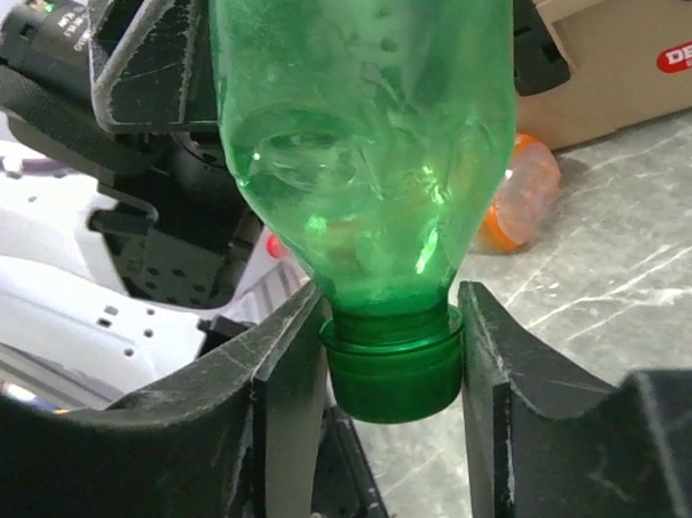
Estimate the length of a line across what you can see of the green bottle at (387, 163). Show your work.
True size ≈ 6.0 cm
Edge pixels: (227, 163), (508, 163)
Size in pixels = 508 - 227 = 281 px
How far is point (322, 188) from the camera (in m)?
0.117
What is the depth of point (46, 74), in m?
0.228
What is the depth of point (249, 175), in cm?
12.0
